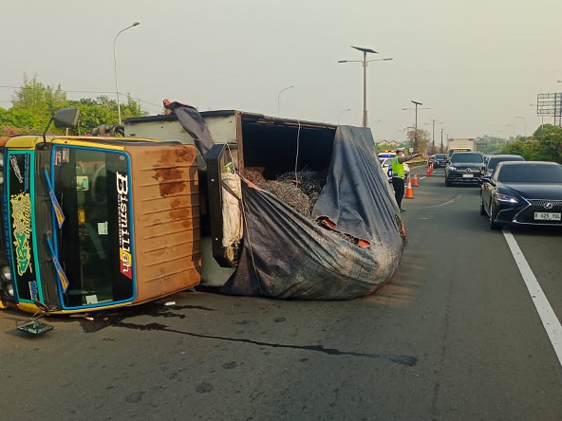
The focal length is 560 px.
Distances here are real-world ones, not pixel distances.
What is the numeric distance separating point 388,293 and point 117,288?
10.0ft

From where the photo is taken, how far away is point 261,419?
3.43 meters

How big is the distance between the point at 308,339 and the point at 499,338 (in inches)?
66.3

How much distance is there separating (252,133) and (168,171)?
3.61 meters

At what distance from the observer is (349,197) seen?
23.4 feet

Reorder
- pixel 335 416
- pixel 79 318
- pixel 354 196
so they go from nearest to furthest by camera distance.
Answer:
pixel 335 416 → pixel 79 318 → pixel 354 196

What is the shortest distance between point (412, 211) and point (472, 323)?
10.0 meters

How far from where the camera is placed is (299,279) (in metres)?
6.00

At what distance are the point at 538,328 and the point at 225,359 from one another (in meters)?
2.93

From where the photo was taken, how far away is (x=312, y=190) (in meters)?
8.77

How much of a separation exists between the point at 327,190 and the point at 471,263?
101 inches

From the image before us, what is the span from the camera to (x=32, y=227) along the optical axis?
5.05 meters

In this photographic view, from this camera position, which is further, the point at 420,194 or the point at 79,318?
the point at 420,194

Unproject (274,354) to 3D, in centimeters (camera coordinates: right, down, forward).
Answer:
(-5, 118, 457)

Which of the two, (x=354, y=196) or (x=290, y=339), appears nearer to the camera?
(x=290, y=339)

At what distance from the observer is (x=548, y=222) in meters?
10.4

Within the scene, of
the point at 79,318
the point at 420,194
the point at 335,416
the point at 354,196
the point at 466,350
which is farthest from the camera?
the point at 420,194

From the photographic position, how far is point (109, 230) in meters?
5.18

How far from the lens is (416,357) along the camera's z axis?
4.43 meters

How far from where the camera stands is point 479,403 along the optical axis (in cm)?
361

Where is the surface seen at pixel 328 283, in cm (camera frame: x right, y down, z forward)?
(52, 80, 601)

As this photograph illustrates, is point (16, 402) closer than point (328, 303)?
Yes

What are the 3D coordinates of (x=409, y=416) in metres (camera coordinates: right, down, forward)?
(0.80, 1.28, 3.43)
